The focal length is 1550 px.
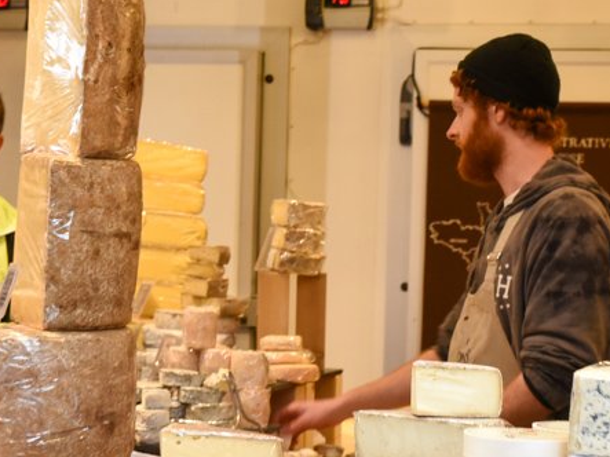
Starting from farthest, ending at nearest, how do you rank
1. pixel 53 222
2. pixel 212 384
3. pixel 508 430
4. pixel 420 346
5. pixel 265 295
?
pixel 420 346 > pixel 265 295 > pixel 212 384 > pixel 53 222 > pixel 508 430

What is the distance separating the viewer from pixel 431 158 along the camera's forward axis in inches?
268

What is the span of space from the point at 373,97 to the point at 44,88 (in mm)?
3989

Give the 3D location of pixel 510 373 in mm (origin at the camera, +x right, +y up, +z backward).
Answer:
(445, -316, -3398)

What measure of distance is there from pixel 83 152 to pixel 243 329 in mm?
3727

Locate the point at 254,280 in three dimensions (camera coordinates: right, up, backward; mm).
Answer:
(-229, -232, -6971)

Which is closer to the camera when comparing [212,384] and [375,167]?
[212,384]

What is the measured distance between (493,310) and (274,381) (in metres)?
0.99

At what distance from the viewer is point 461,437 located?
2.26m

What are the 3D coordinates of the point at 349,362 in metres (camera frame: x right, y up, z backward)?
(0.20, -0.60, -6.91)

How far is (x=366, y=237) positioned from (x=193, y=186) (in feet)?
6.97

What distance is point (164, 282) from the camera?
480cm

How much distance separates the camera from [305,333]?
16.3ft

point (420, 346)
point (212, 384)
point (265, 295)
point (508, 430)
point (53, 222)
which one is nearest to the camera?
point (508, 430)

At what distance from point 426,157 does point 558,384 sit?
3.80 meters

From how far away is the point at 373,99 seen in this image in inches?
271

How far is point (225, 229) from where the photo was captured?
7005mm

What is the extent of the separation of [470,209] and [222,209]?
112 cm

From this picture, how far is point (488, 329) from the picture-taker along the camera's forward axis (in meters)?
3.43

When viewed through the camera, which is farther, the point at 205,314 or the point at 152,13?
the point at 152,13

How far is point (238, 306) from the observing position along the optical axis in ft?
15.6

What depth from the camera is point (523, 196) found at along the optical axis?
3.39 m
